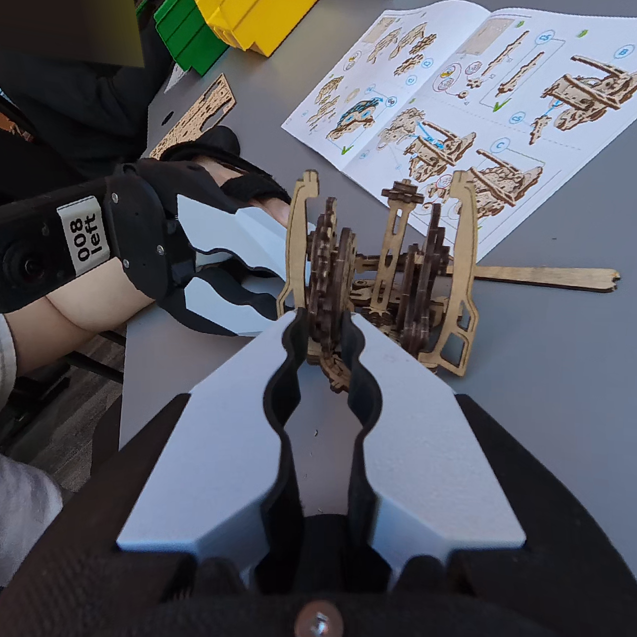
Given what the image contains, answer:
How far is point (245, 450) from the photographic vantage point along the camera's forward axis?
0.257 feet

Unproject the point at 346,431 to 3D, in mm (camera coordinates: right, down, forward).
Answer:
(13, 55, 189)

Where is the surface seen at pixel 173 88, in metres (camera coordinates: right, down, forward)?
(-0.321, -0.504, 0.942)

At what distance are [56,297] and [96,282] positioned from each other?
5.4 centimetres

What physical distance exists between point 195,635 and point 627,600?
59 millimetres

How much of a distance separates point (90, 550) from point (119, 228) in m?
0.224

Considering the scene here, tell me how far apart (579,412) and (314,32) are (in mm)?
523

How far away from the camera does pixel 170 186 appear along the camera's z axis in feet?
0.707

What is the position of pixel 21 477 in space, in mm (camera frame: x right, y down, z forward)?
(-252, 137, 338)

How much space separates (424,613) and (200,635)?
0.028 meters

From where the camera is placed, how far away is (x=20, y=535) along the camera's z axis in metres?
0.299

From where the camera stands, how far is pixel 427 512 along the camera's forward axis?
0.065 meters

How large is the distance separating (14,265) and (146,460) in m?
0.173

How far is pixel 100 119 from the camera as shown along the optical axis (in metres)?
1.015

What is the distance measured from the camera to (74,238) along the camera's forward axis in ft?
0.753

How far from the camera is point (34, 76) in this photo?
945 mm

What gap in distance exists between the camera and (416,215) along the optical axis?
0.760 feet

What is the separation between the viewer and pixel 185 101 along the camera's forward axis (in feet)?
2.623
